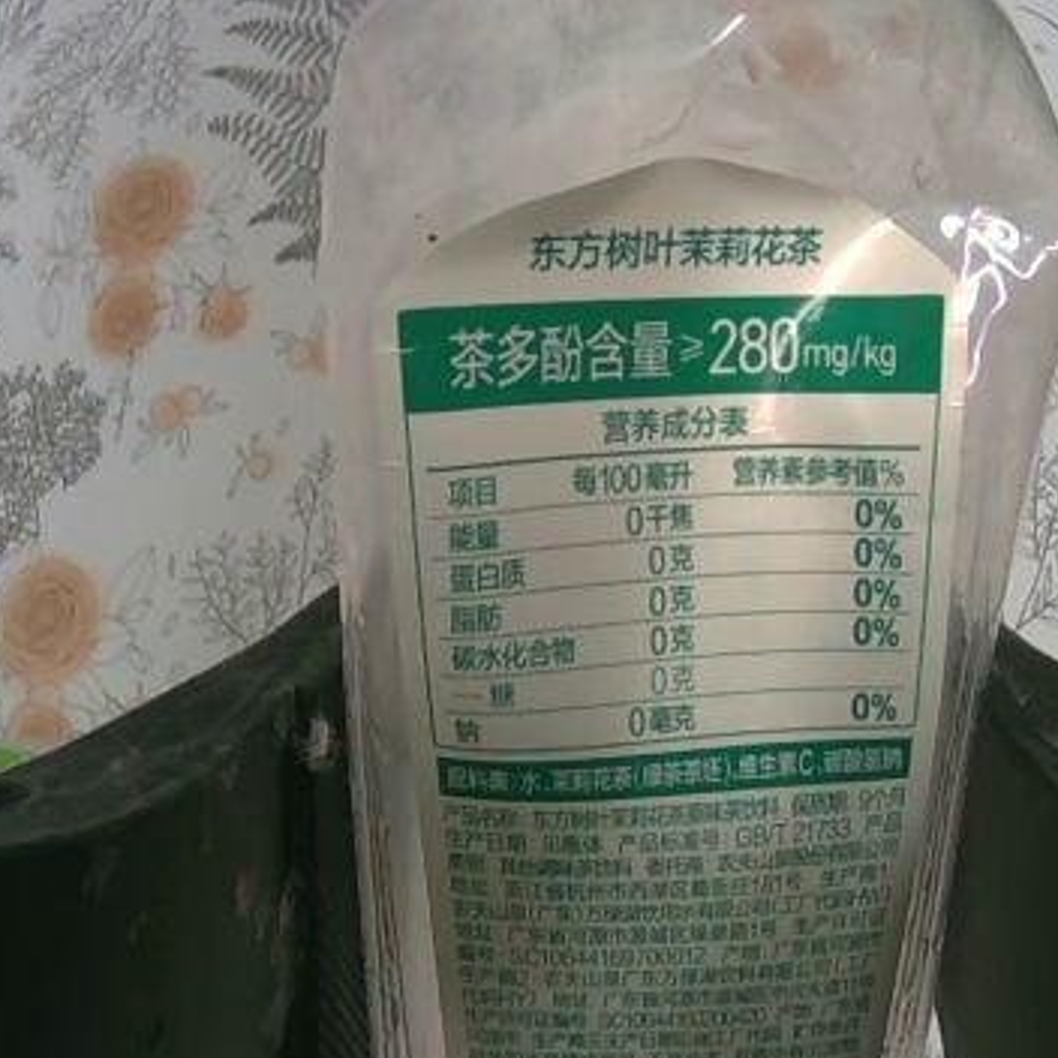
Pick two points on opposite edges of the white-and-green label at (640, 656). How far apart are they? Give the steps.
Physical size: about 4.2 cm
Opposite edges: (404, 656), (942, 656)
Size in pixels = 942 - 404 = 538 px
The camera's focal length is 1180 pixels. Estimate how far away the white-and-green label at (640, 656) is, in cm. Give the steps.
Distance = focal length * physical size / size in pixels = 1180 * 4.2 / 538 = 9.2 cm
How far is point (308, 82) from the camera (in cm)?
41.8
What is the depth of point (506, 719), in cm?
8.9
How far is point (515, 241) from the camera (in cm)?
8.0
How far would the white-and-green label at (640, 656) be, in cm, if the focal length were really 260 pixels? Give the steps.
Distance = focal length * physical size / size in pixels = 260 * 4.2 / 538 = 2.0 cm
